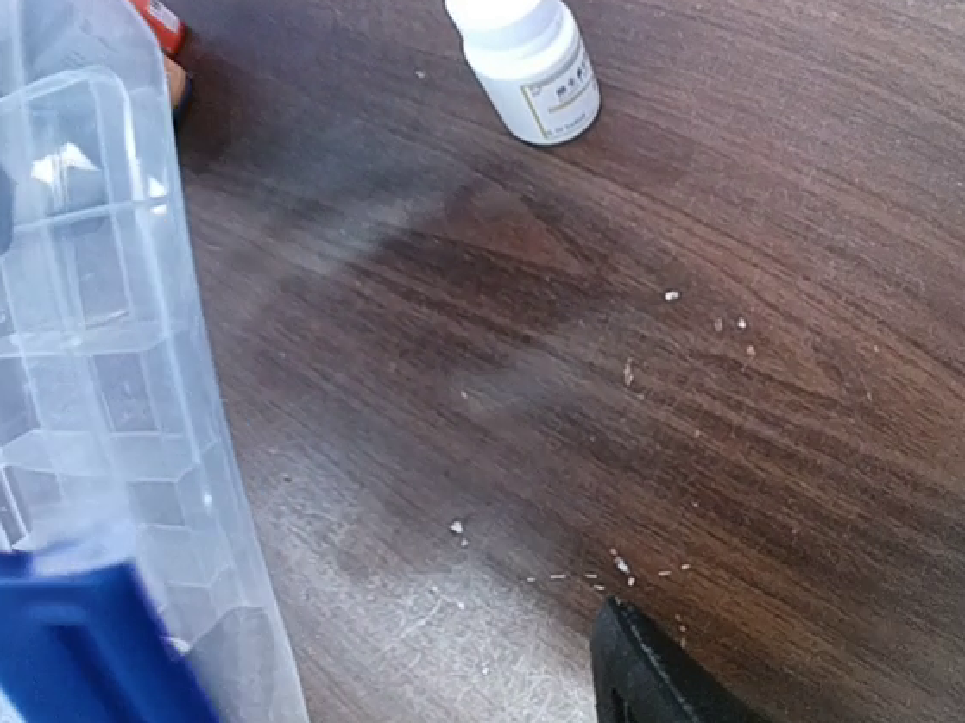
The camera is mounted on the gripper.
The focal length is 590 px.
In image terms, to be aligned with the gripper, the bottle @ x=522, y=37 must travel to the left.
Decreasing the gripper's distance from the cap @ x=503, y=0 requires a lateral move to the right.
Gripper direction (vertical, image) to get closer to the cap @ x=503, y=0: up.
